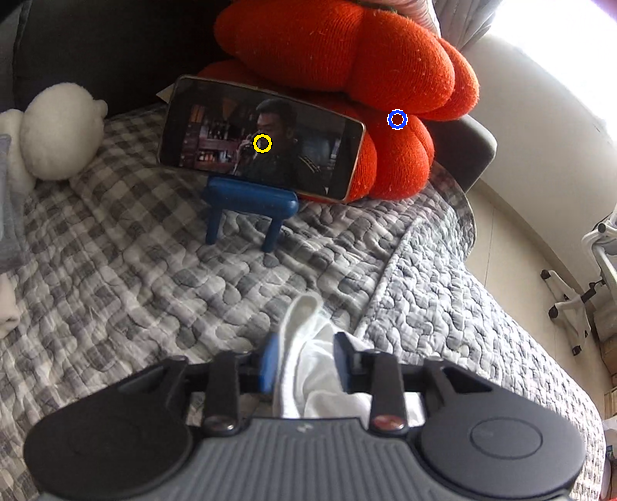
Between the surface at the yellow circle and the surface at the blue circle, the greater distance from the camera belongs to the surface at the blue circle.
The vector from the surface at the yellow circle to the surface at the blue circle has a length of 210 mm.
